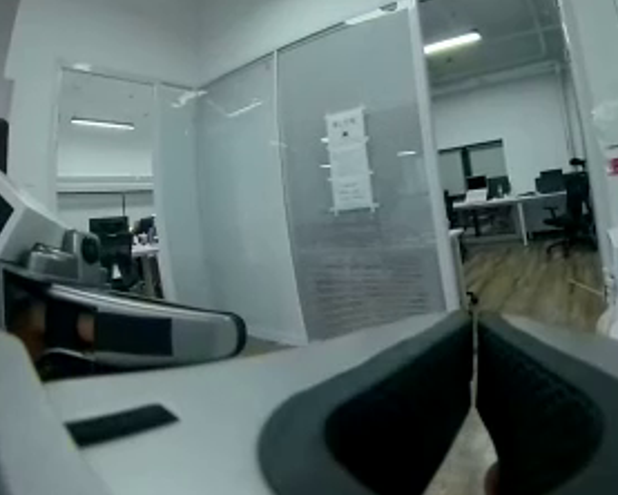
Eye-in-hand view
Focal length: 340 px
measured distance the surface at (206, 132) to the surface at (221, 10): 124 cm
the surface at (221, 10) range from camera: 314 cm
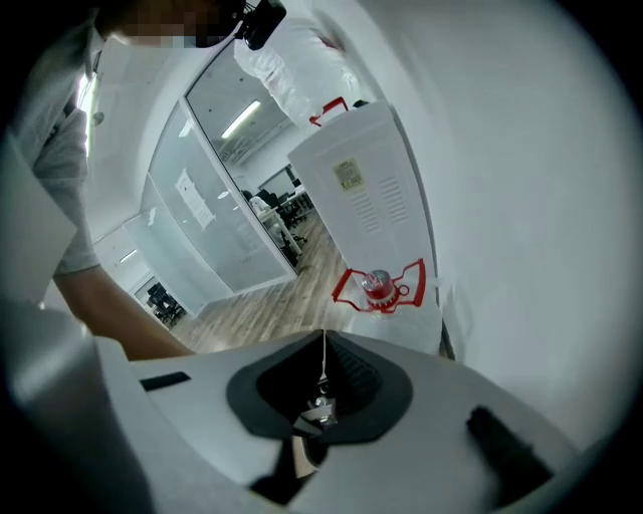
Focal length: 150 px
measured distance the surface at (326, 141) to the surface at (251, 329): 154 cm
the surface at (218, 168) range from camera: 111 cm
